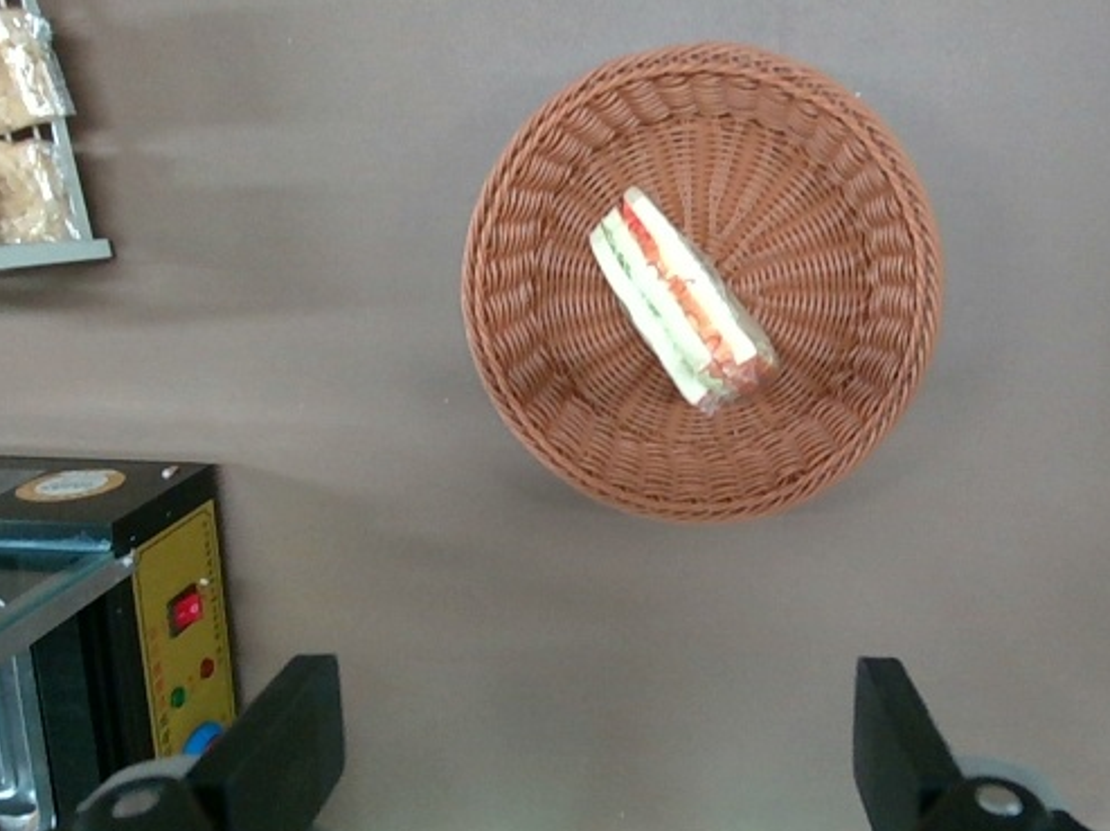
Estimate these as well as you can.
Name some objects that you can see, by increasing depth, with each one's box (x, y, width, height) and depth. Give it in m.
wrapped sandwich: [590, 187, 189, 225]; 0.473 m
brown wicker basket: [464, 43, 477, 477]; 0.558 m

